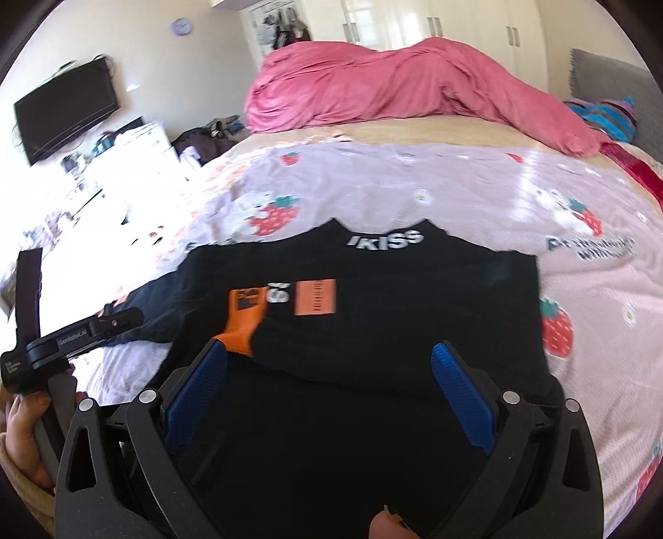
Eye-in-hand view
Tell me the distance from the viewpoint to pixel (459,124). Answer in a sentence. The scene depth at pixel (459,124) is 30.3 inches.
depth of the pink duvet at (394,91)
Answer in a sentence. The camera is separated from the pink duvet at (394,91) by 33.1 inches.
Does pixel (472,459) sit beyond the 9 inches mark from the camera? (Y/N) N.
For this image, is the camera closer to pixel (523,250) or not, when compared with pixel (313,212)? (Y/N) Y.
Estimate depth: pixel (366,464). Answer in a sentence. The camera is separated from pixel (366,464) by 5.6 inches.
